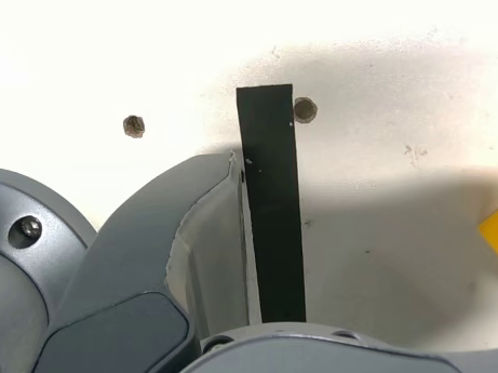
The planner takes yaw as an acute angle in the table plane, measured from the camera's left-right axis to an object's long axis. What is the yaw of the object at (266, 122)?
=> 84°
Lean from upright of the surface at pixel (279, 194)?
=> 90°
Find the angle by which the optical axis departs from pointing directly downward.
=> 23°
